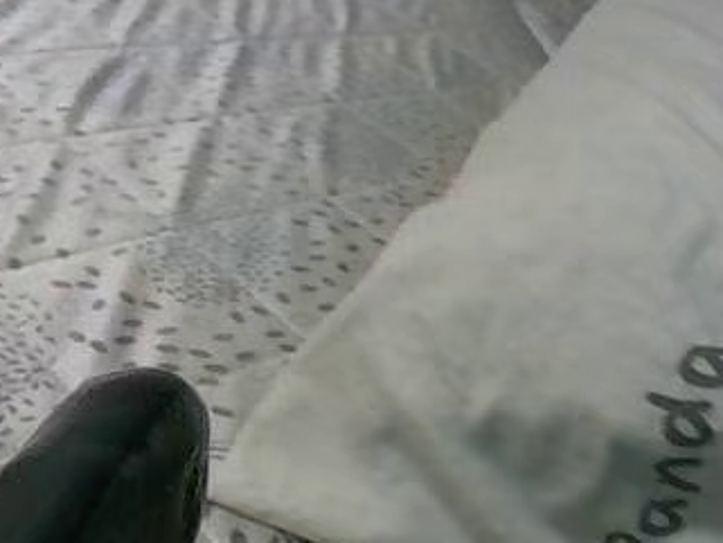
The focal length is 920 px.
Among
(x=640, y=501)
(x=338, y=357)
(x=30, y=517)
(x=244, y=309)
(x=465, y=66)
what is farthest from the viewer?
(x=465, y=66)

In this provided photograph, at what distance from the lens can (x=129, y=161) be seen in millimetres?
513

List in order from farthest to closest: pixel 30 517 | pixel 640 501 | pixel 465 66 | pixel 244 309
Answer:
1. pixel 465 66
2. pixel 244 309
3. pixel 640 501
4. pixel 30 517

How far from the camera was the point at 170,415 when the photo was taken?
89 mm

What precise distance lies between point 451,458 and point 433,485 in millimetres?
12

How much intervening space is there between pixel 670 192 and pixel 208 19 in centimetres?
48.5

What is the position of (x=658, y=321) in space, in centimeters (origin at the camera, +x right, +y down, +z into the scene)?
(9.3, 1.5, 28.1)

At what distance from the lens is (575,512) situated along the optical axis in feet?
0.95

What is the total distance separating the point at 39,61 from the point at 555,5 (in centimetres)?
57.9

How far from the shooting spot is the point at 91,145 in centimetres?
51.8

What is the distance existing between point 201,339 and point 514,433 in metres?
0.16

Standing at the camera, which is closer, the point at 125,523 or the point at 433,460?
the point at 125,523

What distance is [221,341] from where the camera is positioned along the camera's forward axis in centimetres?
40.0

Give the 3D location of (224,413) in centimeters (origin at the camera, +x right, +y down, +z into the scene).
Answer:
(-5.3, 5.6, 36.2)

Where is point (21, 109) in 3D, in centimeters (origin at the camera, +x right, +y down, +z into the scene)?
(-18.6, -8.8, 53.6)

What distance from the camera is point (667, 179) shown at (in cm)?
31.4

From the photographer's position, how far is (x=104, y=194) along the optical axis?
47.9 centimetres

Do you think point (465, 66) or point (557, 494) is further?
point (465, 66)

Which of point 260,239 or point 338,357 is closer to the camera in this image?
point 338,357

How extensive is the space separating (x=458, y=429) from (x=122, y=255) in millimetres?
205

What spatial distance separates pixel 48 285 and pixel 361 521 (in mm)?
182

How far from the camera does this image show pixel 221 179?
51.9 centimetres

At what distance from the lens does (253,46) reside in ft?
2.27
